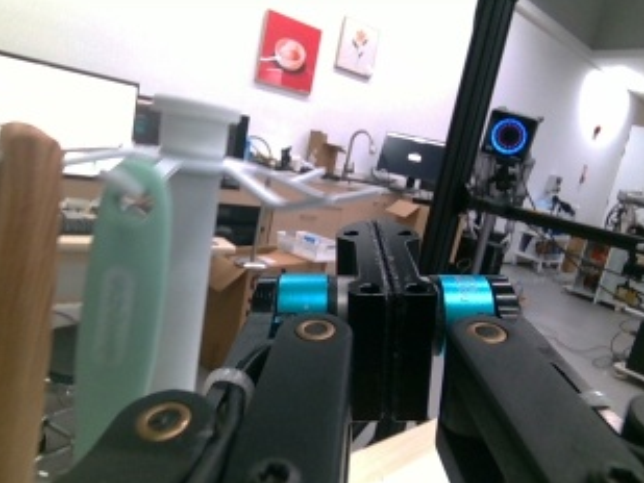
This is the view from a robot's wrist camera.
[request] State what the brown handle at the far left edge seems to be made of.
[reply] Wood
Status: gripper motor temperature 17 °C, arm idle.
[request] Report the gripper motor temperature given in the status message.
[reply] The gripper motor temperature is 17 °C.
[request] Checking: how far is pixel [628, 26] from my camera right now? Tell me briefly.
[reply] The z-distance from the camera to pixel [628, 26] is 5.19 meters.
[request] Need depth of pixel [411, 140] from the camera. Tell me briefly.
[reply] Pixel [411, 140] has a depth from the camera of 3.61 meters.
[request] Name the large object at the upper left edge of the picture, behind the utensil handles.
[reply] A monitor with a bright screen
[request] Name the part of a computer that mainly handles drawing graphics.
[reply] The GPU, or graphics card
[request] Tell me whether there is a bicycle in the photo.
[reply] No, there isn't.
